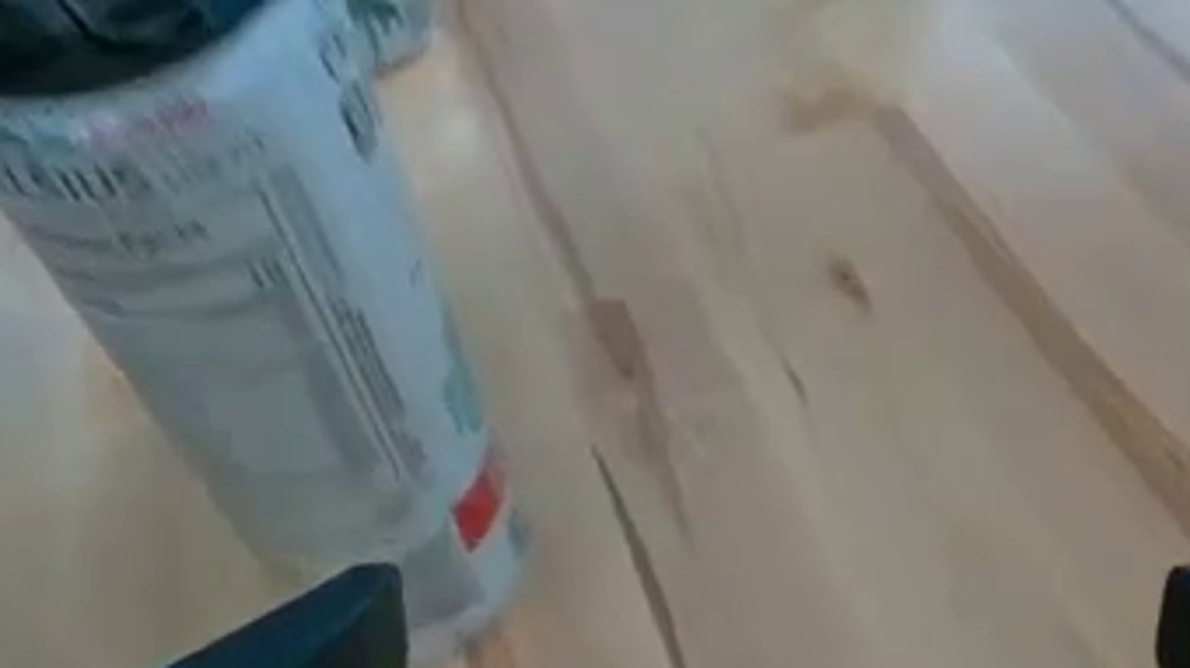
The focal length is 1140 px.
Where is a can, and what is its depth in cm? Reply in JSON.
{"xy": [138, 50], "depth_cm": 14.6}
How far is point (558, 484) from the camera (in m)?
0.288
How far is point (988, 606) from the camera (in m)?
0.256
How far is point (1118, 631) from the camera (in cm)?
24.9
